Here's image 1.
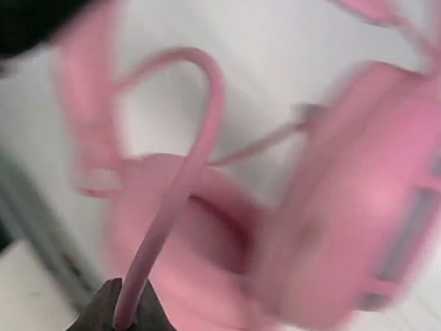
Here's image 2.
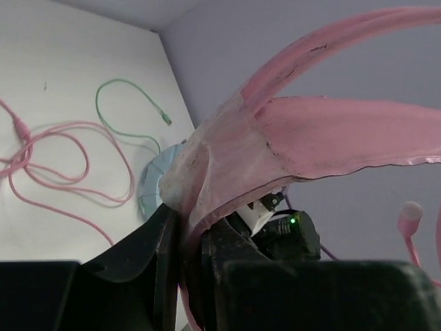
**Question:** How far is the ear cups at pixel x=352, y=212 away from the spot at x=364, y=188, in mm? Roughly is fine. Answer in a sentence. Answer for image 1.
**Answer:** A straight line from the ear cups at pixel x=352, y=212 to the spot at x=364, y=188 would be 9 millimeters long.

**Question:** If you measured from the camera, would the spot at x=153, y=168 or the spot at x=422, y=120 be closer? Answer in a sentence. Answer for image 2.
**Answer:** Checking the spot at x=153, y=168 against the spot at x=422, y=120, the one with less depth is the spot at x=422, y=120.

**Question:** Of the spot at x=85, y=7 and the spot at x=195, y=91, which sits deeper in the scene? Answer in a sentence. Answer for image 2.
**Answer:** Of the spot at x=85, y=7 and the spot at x=195, y=91, the one sitting further away is the spot at x=195, y=91.

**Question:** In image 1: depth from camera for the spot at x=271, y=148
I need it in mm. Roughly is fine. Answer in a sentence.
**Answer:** The spot at x=271, y=148 lies at roughly 396 millimeters from the camera.

